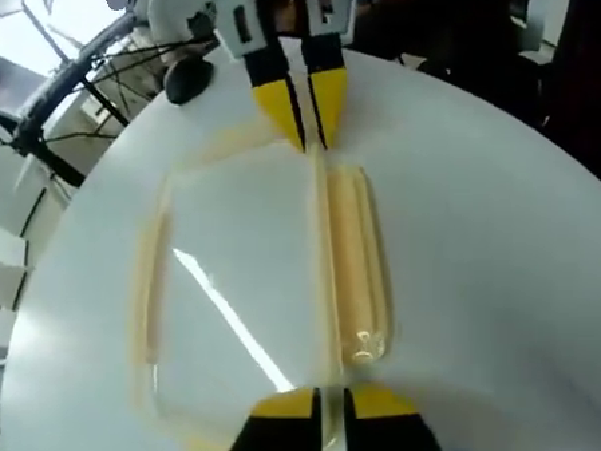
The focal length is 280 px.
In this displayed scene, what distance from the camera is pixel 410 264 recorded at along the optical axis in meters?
0.135

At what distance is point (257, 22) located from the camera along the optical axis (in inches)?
5.25

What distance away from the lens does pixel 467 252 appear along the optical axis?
0.127 metres

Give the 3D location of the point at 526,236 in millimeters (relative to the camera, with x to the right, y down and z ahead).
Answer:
(123, 2, 117)

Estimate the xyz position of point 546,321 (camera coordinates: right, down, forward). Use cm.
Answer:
(12.5, 4.6, 9.5)

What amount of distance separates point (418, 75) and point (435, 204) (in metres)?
0.126

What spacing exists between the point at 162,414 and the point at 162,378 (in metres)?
0.026

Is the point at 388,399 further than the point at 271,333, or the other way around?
the point at 271,333

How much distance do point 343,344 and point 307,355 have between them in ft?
0.065

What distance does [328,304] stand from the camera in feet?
0.459

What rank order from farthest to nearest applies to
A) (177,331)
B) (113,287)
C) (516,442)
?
1. (113,287)
2. (177,331)
3. (516,442)

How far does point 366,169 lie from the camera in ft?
0.555

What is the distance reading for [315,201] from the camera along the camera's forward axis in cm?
17.0

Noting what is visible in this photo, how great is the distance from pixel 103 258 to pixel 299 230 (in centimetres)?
21.0

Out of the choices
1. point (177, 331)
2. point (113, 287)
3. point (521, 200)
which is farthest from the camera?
point (113, 287)

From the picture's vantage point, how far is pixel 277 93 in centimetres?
15.2

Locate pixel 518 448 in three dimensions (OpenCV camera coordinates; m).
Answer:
(0.105, 0.107, 0.071)

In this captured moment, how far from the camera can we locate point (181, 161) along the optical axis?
242 millimetres

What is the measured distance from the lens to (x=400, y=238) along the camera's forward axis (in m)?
0.143

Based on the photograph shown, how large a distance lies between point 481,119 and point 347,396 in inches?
7.58

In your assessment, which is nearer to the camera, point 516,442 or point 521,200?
point 516,442

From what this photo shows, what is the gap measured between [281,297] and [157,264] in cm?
11.1

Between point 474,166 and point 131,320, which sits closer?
point 474,166
